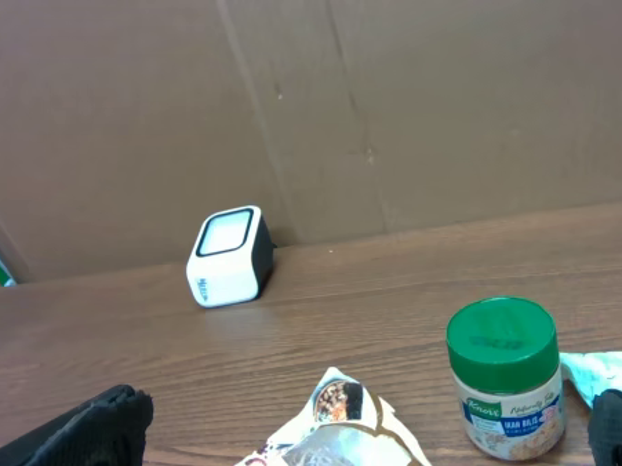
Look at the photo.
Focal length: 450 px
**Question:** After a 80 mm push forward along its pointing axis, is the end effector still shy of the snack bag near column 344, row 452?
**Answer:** Yep

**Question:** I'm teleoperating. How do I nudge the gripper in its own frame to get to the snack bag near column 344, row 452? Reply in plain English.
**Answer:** The fingertips will meet the snack bag near column 344, row 452 after a gripper-frame move of 2.3 cm left, 16.6 cm down and 13.1 cm forward.

